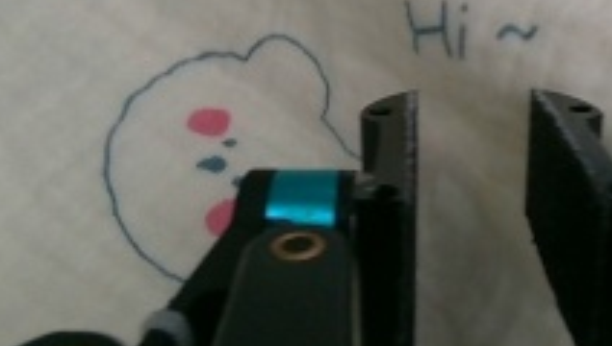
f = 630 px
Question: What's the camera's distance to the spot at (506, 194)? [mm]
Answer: 109 mm.

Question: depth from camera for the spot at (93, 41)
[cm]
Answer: 14.3 cm.

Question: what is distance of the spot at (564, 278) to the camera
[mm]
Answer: 80 mm.

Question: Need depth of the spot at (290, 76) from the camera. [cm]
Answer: 13.1 cm.

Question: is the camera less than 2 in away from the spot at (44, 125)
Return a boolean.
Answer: False

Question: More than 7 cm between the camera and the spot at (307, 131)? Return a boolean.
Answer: True

